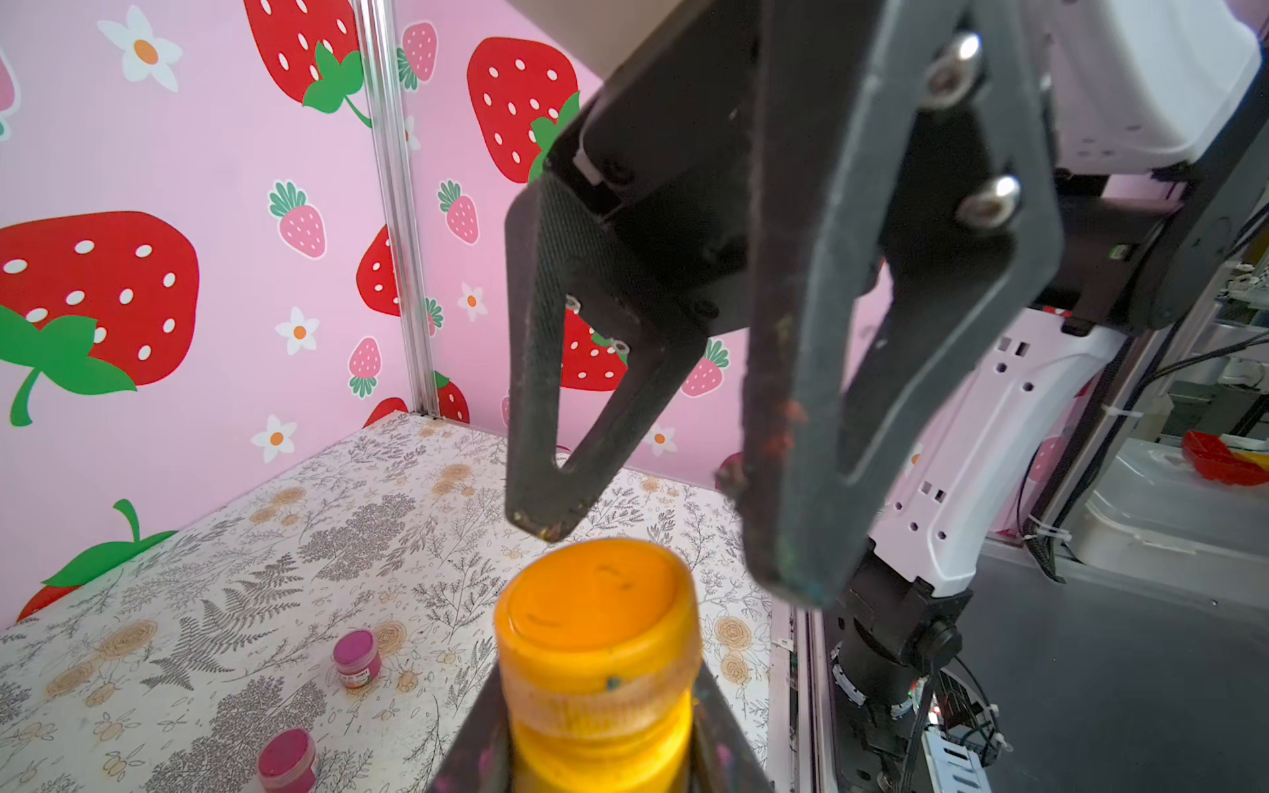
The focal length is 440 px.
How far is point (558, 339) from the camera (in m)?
0.11
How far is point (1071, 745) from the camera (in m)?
0.38
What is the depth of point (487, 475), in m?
0.67
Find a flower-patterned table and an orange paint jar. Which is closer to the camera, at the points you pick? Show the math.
Flower-patterned table: pixel (205, 583), depth ≈ 48.0 cm
Orange paint jar: pixel (597, 735), depth ≈ 6.0 cm
Comparison: 6.0 < 48.0
Closer to the camera: orange paint jar
